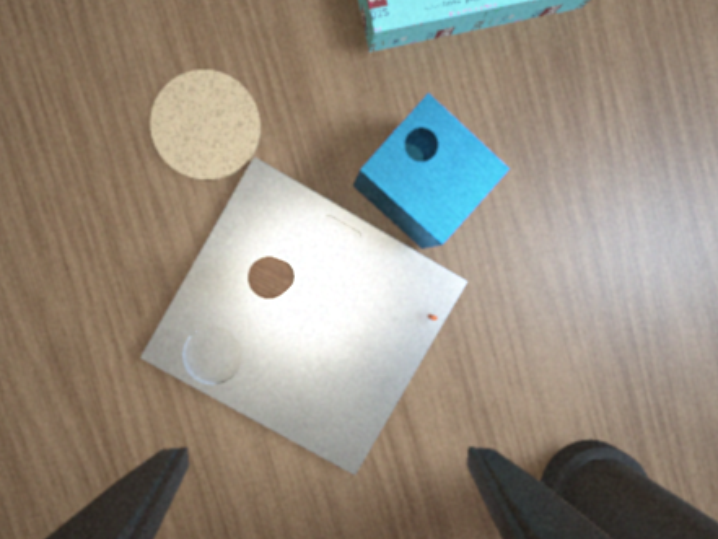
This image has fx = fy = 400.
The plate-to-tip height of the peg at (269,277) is 7 cm.
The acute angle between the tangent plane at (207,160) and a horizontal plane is 0°.
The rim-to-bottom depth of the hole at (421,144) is 4 cm.
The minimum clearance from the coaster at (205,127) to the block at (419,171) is 9 cm.
